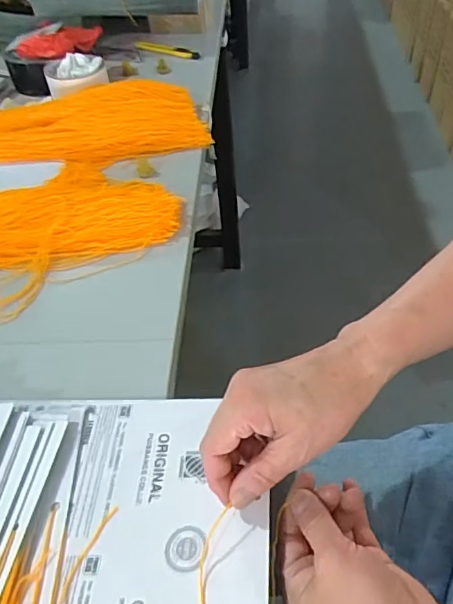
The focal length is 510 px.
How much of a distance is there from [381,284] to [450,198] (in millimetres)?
368

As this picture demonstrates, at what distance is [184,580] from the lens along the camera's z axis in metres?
0.327

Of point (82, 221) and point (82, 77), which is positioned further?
point (82, 77)

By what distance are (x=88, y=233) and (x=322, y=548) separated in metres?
0.378

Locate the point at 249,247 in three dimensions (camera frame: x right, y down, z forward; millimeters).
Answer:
(73, -170, 1590)

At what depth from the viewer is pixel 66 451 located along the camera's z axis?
388 millimetres

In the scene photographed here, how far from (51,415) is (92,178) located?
0.324m

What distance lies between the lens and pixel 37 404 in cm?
42.0

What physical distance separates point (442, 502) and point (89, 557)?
0.875 feet

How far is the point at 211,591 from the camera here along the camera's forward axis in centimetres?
32.2

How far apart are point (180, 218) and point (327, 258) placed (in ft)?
3.723

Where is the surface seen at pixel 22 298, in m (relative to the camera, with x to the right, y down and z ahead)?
(-0.195, -0.003, 0.507)

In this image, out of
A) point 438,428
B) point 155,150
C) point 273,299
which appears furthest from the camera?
point 273,299

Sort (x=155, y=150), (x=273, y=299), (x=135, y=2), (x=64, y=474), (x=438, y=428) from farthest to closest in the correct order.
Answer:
(x=273, y=299)
(x=135, y=2)
(x=155, y=150)
(x=438, y=428)
(x=64, y=474)

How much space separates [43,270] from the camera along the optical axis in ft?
1.756

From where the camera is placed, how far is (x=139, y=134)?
0.650 meters

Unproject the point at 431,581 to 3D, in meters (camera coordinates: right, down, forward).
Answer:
(0.152, 0.207, 0.370)

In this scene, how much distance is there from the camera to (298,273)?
162.2 centimetres

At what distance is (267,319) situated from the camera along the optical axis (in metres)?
1.603

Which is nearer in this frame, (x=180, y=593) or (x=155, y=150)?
(x=180, y=593)

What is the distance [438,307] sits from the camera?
1.095 feet

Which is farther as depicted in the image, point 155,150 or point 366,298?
point 366,298

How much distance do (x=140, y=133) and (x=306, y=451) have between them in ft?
1.575
